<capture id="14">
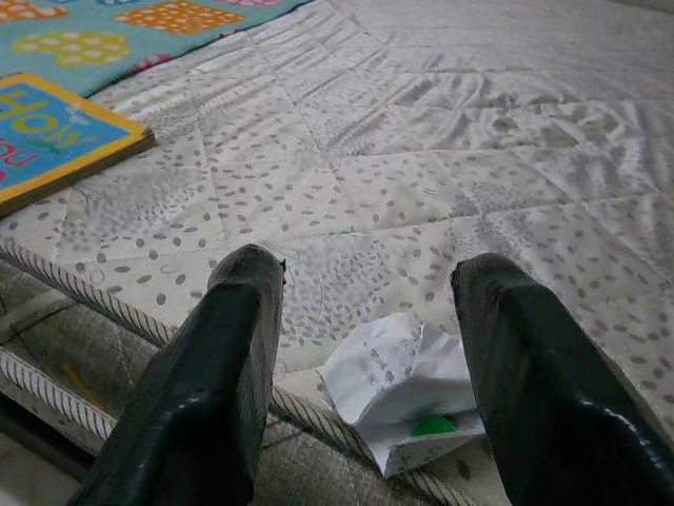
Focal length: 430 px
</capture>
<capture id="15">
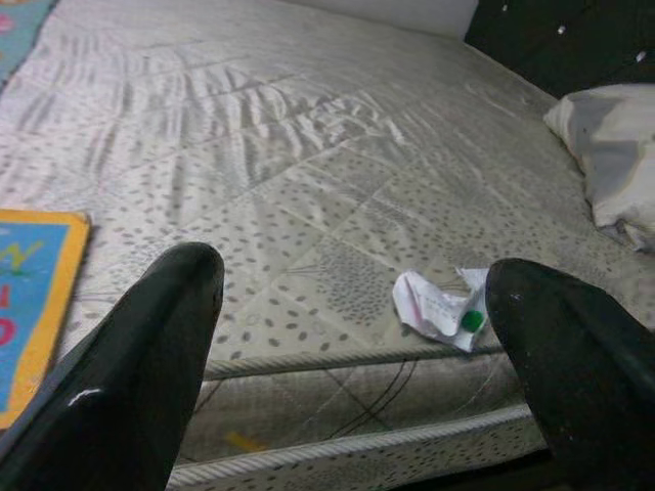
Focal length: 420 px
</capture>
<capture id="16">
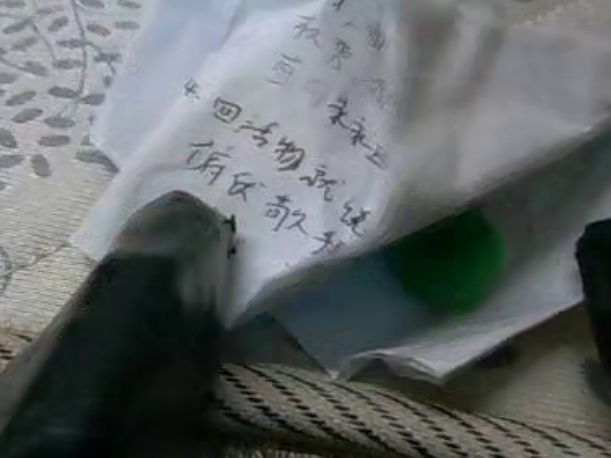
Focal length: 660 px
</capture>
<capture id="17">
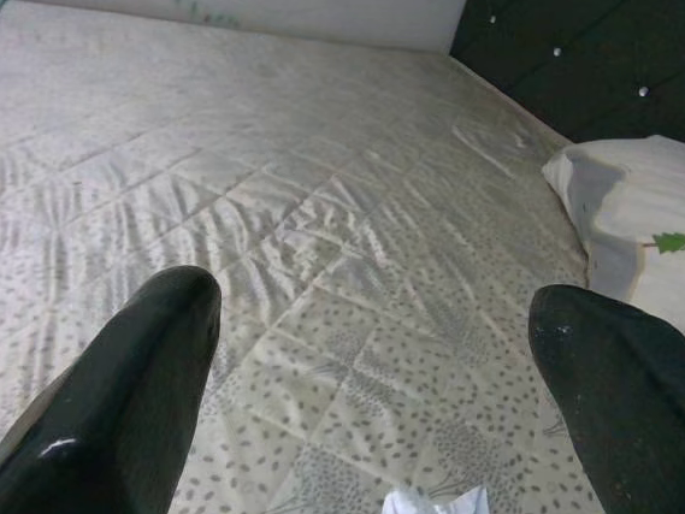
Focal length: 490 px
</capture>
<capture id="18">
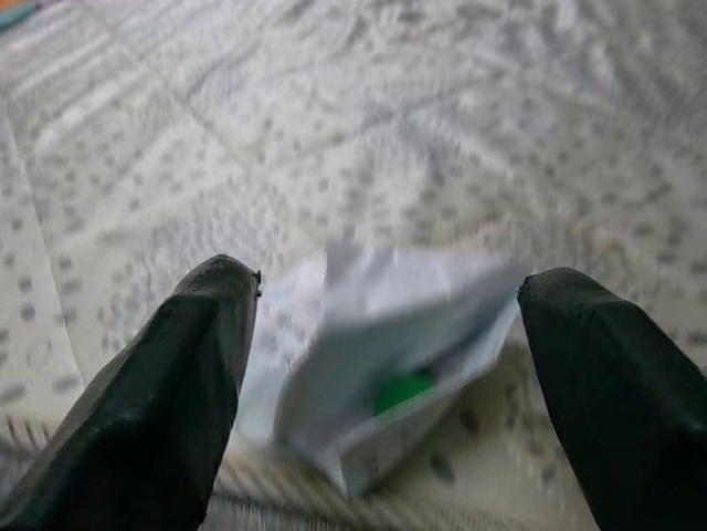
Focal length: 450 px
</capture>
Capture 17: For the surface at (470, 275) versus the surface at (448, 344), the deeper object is the surface at (470, 275).
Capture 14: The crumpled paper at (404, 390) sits 17.9 cm from the camera.
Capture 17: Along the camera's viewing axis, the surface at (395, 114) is 108.4 cm out.
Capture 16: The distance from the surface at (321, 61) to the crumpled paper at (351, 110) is 1.0 cm.
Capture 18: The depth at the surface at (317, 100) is 28.8 cm.
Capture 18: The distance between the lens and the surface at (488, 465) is 12.6 cm.
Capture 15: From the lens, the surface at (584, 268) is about 49.1 cm away.
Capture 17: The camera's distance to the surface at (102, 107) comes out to 81.0 cm.
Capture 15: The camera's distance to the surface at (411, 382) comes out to 31.7 cm.
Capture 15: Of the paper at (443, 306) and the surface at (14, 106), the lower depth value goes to the paper at (443, 306).
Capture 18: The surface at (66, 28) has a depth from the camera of 42.2 cm.
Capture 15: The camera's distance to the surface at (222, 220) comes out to 38.8 cm.
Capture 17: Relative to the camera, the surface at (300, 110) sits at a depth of 97.9 cm.
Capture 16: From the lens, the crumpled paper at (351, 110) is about 10.0 cm away.
